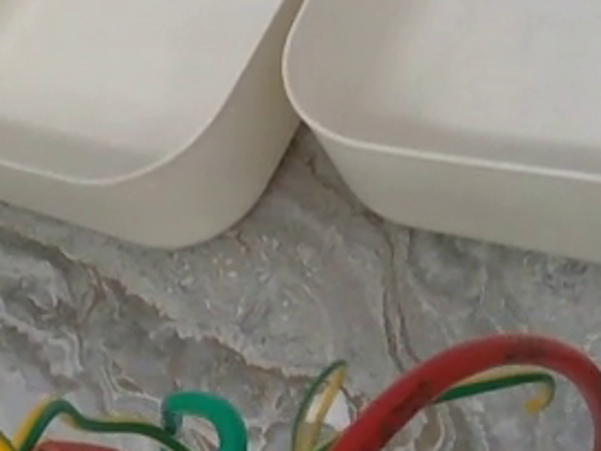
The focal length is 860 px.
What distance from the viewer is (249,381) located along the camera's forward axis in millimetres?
364

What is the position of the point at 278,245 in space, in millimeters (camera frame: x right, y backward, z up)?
(-11, -396, -9)

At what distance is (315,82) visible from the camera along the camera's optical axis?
1.189 feet

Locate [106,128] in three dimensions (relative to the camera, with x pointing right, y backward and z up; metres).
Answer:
(-0.106, -0.465, 0.053)

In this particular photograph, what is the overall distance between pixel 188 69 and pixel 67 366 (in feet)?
0.570

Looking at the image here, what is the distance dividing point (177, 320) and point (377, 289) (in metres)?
0.092

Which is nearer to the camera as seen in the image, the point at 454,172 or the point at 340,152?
the point at 454,172

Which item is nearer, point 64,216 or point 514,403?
point 514,403

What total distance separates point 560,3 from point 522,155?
82 mm

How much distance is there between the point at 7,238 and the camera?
45.1 centimetres

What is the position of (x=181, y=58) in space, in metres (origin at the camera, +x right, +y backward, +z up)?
(-0.066, -0.474, 0.091)

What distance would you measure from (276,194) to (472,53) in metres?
0.109

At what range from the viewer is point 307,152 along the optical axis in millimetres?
420

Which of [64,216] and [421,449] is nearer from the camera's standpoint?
[421,449]

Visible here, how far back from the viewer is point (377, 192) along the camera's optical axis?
1.142ft

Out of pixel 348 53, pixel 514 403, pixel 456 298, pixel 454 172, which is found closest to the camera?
pixel 454 172

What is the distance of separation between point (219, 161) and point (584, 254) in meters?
0.145

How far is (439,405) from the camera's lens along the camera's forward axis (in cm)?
33.6

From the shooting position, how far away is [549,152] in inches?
14.79

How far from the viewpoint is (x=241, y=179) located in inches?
14.96

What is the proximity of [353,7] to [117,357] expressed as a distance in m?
0.188

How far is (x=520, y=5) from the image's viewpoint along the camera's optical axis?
42.0cm

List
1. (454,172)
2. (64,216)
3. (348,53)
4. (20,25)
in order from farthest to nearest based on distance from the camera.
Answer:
(20,25), (64,216), (348,53), (454,172)
